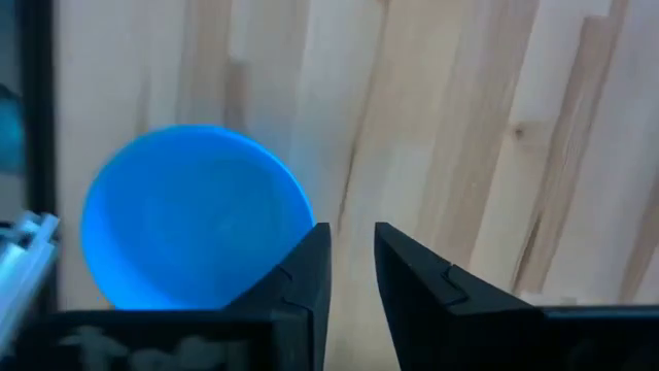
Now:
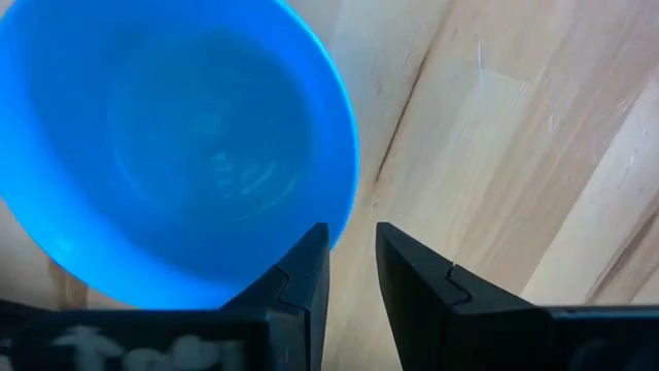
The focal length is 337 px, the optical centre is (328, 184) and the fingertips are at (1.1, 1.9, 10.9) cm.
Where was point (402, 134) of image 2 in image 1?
[350, 196]
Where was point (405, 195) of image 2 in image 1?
[361, 234]
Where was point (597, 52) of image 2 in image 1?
[467, 119]
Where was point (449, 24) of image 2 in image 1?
[365, 123]
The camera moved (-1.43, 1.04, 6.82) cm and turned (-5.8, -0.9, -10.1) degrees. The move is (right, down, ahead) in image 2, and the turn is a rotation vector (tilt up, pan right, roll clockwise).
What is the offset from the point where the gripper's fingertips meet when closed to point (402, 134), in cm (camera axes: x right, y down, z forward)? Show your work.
Same point in image 1: (350, 196)
Lens distortion: small
Without the rotation = (350, 196) rotated by (5.8, 0.9, 10.1) degrees = (356, 166)
Parallax in x = 356 - 402 = -46 px
Pixels from centre = 356 - 328 = 28 px
Depth = (focal length · move right - pixels from centre · move ahead) / parallax = (337 · (-1.43) - 28 · 6.82) / (-46) = (-481.91 - 190.96) / (-46) = -672.87 / (-46) = 14.6 cm
Right of the camera = (x - centre x) · depth / focal length = (402 - 328) · 14.6 / 337 = 3.2 cm
Down from the camera = (y - centre y) · depth / focal length = (134 - 184) · 14.6 / 337 = -2.2 cm
From the fingertips = (right, down, depth) - fingertips = (3.2, -2.2, 14.6) - (1.1, 1.9, 10.9) = (2.1, -4.1, 3.7) cm
Is that point where the fingertips would close? no
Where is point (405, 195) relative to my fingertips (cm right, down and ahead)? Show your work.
Same point in image 1: (361, 234)
Lens distortion: small
Without the rotation = (361, 234) rotated by (5.8, 0.9, 10.1) degrees = (360, 205)
Parallax in x = 360 - 405 = -45 px
Pixels from centre = 360 - 328 = 32 px
Depth = (focal length · move right - pixels from centre · move ahead) / parallax = (337 · (-1.43) - 32 · 6.82) / (-45) = (-481.91 - 218.24) / (-45) = -700.15 / (-45) = 15.6 cm
Right of the camera = (x - centre x) · depth / focal length = (405 - 328) · 15.6 / 337 = 3.6 cm
Down from the camera = (y - centre y) · depth / focal length = (195 - 184) · 15.6 / 337 = 0.5 cm
From the fingertips = (right, down, depth) - fingertips = (3.6, 0.5, 15.6) - (1.1, 1.9, 10.9) = (2.5, -1.4, 4.7) cm
Is that point where the fingertips would close? no
